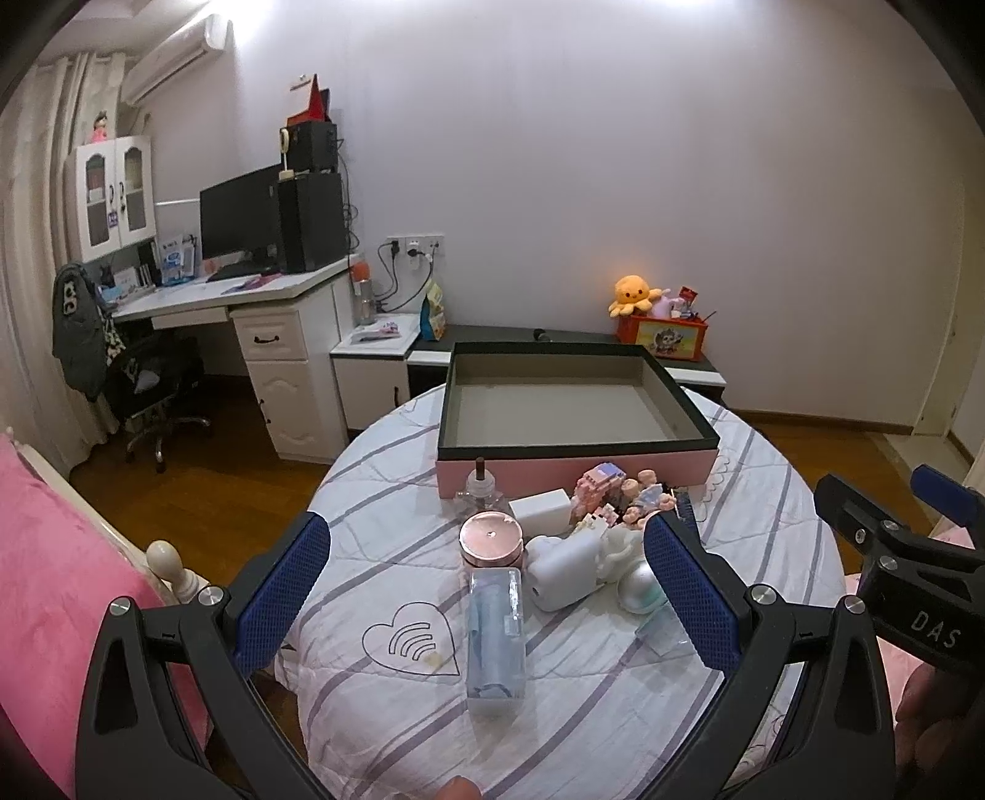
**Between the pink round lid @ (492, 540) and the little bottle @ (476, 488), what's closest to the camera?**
pink round lid

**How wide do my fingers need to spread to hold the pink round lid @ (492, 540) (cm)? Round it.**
4

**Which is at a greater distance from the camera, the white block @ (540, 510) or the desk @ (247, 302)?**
desk

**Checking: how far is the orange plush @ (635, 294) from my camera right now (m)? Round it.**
1.27

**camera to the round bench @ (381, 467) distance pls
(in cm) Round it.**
38

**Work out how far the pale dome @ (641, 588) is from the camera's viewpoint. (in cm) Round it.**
23

